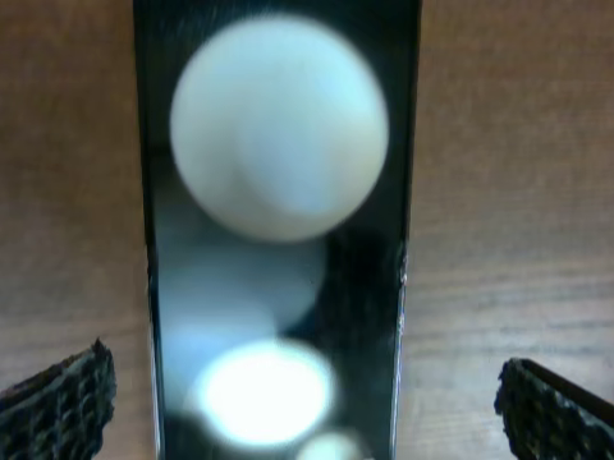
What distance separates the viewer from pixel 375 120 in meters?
0.117

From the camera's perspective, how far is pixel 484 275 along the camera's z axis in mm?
132

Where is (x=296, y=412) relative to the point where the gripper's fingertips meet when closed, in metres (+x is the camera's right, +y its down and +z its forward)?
(-0.005, 0.023, 0.034)

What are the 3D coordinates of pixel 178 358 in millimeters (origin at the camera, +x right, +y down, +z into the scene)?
(-37, 37, 121)

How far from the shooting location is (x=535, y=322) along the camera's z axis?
13.7 cm

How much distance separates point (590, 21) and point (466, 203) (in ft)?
0.222

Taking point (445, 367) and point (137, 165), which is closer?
point (137, 165)

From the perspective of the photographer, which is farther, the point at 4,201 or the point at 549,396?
the point at 4,201

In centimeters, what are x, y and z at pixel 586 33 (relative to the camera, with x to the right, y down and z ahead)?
(8.6, -6.0, 12.5)

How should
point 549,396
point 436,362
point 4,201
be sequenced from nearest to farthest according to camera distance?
point 549,396, point 4,201, point 436,362

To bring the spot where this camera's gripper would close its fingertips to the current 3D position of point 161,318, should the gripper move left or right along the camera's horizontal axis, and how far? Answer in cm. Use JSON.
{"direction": "left", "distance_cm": 4.2}

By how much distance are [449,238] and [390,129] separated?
0.039 meters

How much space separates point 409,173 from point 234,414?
9.0 centimetres

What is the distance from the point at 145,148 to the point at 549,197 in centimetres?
12.3

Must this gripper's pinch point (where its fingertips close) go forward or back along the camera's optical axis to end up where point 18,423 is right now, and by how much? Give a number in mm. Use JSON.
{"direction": "back", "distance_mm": 29}

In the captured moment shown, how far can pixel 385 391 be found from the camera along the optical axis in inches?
5.23

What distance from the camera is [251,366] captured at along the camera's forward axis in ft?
0.407

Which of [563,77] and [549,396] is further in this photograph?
[563,77]

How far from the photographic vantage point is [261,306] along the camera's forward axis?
12.2 centimetres

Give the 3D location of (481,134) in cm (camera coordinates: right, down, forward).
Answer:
(5.3, -2.9, 12.5)

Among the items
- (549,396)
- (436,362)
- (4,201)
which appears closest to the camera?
(549,396)

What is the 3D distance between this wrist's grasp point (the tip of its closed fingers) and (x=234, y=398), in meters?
0.041

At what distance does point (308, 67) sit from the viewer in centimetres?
11.1

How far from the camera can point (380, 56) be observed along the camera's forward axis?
0.114 meters

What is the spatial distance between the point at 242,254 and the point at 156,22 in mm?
65

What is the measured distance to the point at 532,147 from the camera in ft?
0.420

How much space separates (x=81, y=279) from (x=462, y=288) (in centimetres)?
11.4
